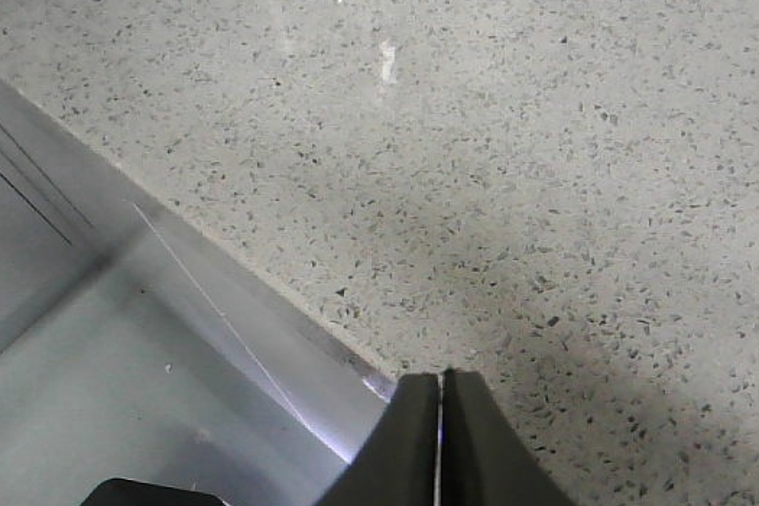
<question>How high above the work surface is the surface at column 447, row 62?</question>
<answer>0.000 m</answer>
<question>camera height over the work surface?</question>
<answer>0.198 m</answer>
